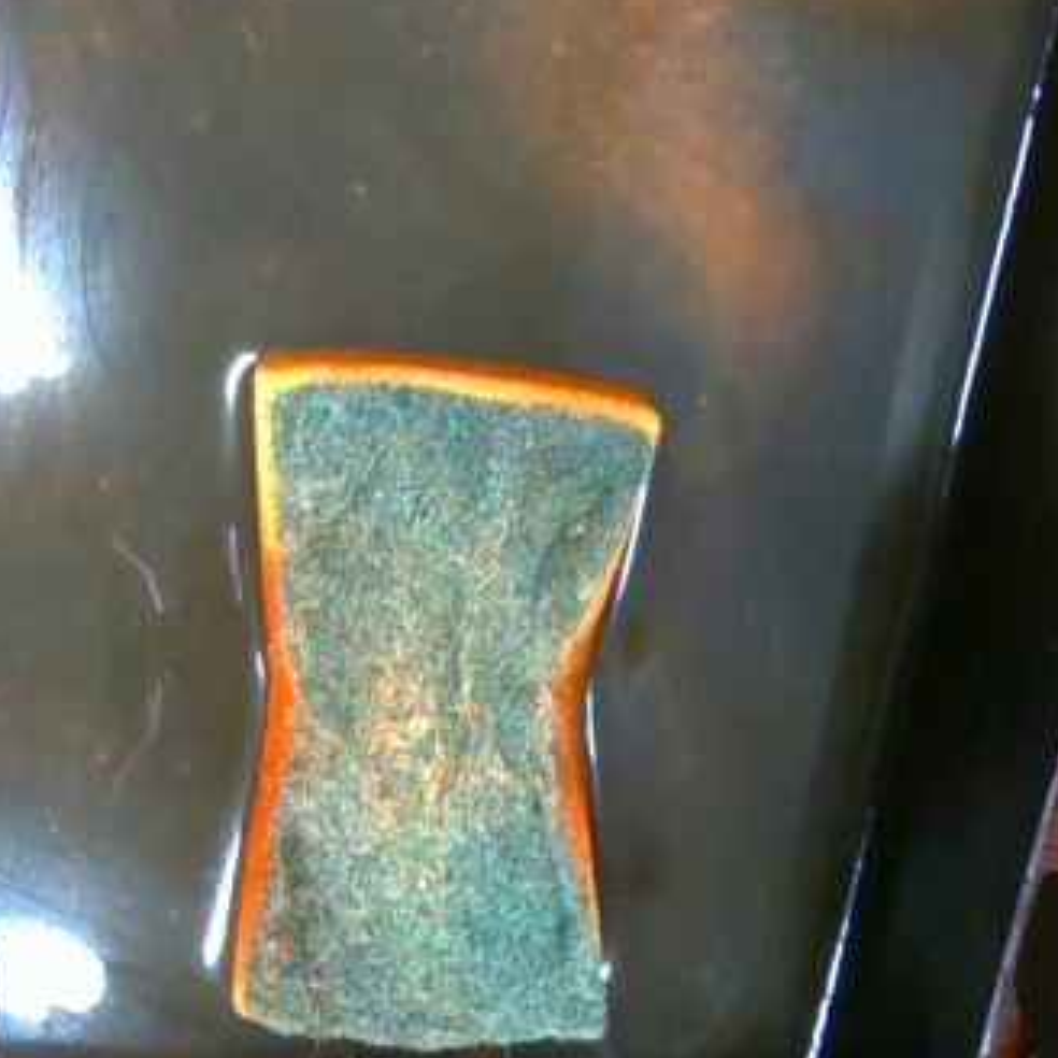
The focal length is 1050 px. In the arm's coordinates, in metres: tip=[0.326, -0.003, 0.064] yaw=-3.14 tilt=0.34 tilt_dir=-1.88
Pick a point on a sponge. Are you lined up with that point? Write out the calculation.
Sponge: at (433, 698)
Spot straight below the gripper: (462, 776)
Gap right in the image ~ -0.004 m
Gap up in the image ~ 0.010 m
Image right, in the arm's axes = (cos(yaw), sin(yaw)) = (cos(-3.14), sin(-3.14)) = (-1.000, -0.002)
Image up, in the arm's axes = (-sin(yaw), cos(yaw)) = (0.002, -1.000)
Move = gap right * image right + gap up * image up = -0.004 * (-1.000, -0.002) + 0.010 * (0.002, -1.000) = (0.004, -0.010) m
New position = tip + move = (0.326, -0.003) + (0.004, -0.010) = (0.330, -0.013) m
Distance to move = sqrt(0.004**2 + (-0.010)**2) = 0.011 m
Lined up (within 0.02 m)? 0.011 < 0.02, so yes
